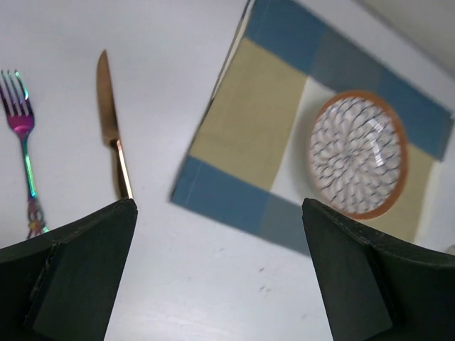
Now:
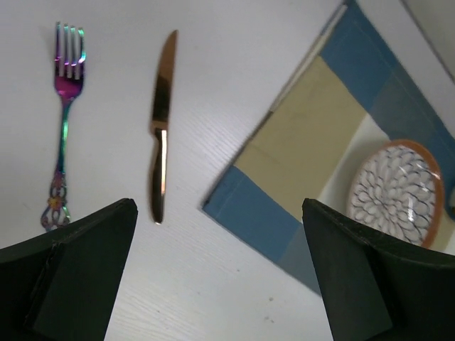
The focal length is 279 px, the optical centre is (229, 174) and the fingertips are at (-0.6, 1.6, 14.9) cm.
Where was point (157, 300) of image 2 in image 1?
[151, 292]
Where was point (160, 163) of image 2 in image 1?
[121, 169]
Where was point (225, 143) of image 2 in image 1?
[177, 138]
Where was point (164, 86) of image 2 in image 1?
[107, 101]
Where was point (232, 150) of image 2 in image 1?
[185, 142]
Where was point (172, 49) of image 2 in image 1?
[106, 68]
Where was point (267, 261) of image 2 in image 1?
[247, 235]
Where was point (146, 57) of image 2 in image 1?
[84, 81]
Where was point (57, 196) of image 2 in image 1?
[36, 219]
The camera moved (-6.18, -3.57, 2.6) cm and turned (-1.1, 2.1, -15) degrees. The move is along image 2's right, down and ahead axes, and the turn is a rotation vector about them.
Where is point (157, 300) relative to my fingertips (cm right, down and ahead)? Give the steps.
Same point in image 1: (151, 292)
Lens distortion: small
Without the rotation = (151, 292) rotated by (1.1, -2.1, 15) degrees = (113, 262)
Parallax in x = 113 - 157 = -44 px
Pixels from centre = 113 - 229 = -116 px
Depth = (focal length * move right - pixels from centre * move ahead) / parallax = (279 * (-6.18) - (-116) * 2.6) / (-44) = (-1724.22 - (-301.6)) / (-44) = -1422.62 / (-44) = 32.3 cm
Right of the camera = (x - centre x) * depth / focal length = (157 - 229) * 32.3 / 279 = -8.3 cm
Down from the camera = (y - centre y) * depth / focal length = (300 - 174) * 32.3 / 279 = 14.6 cm
From the fingertips = (right, down, depth) - fingertips = (-8.3, 14.6, 32.3) - (-0.6, 1.6, 14.9) = (-7.7, 13.0, 17.4) cm
Between the fingers? no
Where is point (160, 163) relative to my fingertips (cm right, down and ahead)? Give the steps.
Same point in image 1: (121, 169)
Lens distortion: small
Without the rotation = (121, 169) rotated by (1.1, -2.1, 15) degrees = (115, 134)
Parallax in x = 115 - 160 = -45 px
Pixels from centre = 115 - 229 = -114 px
Depth = (focal length * move right - pixels from centre * move ahead) / parallax = (279 * (-6.18) - (-114) * 2.6) / (-45) = (-1724.22 - (-296.4)) / (-45) = -1427.82 / (-45) = 31.7 cm
Right of the camera = (x - centre x) * depth / focal length = (160 - 229) * 31.7 / 279 = -7.8 cm
Down from the camera = (y - centre y) * depth / focal length = (163 - 174) * 31.7 / 279 = -1.2 cm
From the fingertips = (right, down, depth) - fingertips = (-7.8, -1.2, 31.7) - (-0.6, 1.6, 14.9) = (-7.2, -2.8, 16.8) cm
Between the fingers? no
